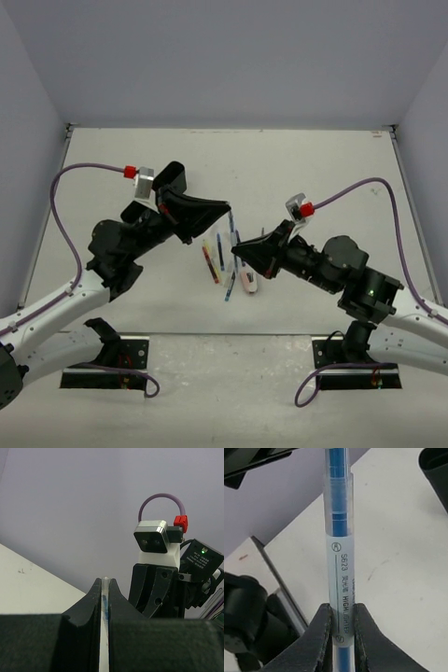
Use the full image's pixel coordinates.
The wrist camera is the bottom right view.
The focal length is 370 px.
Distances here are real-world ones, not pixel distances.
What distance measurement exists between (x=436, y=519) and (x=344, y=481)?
0.46m

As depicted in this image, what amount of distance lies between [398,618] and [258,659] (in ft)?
0.71

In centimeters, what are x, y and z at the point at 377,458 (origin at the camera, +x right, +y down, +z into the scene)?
(8.1, -19.6, 71.9)

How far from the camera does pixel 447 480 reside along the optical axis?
47.9 cm

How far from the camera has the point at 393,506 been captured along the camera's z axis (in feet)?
2.03

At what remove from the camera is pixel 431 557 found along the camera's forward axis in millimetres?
519

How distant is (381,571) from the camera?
1.819 feet

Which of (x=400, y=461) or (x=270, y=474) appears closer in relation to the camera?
(x=400, y=461)

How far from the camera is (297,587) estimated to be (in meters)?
0.64

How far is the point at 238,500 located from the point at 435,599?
447 millimetres

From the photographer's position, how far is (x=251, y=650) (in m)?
0.51

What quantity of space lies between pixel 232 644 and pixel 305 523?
314 mm

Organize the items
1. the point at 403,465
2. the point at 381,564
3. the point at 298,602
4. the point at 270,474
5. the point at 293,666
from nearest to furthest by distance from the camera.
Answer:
the point at 293,666 < the point at 381,564 < the point at 298,602 < the point at 403,465 < the point at 270,474

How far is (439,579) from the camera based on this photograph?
490mm

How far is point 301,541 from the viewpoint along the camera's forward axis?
70.4 cm

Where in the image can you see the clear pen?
(336,531)

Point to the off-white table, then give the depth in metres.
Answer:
[435,583], 0.490 metres

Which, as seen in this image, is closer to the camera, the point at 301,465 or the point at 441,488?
the point at 441,488

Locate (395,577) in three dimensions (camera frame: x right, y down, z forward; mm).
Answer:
(86, 24, 534)
